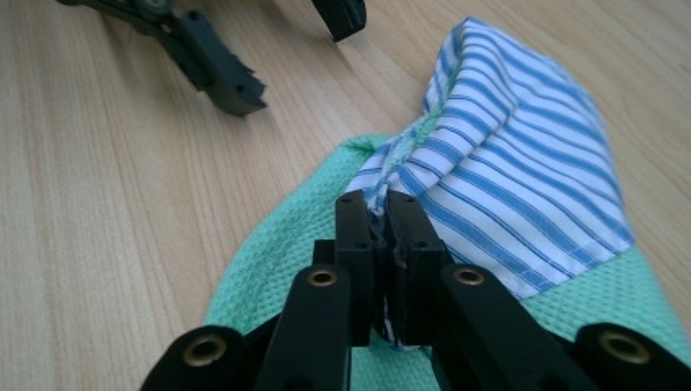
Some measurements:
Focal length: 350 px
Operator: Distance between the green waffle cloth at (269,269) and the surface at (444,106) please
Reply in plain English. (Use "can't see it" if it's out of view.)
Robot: It's about 82 mm.
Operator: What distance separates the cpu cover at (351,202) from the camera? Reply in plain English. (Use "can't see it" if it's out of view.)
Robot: can't see it
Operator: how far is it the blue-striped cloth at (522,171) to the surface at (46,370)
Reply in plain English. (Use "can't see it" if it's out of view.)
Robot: About 157 mm, straight-line.
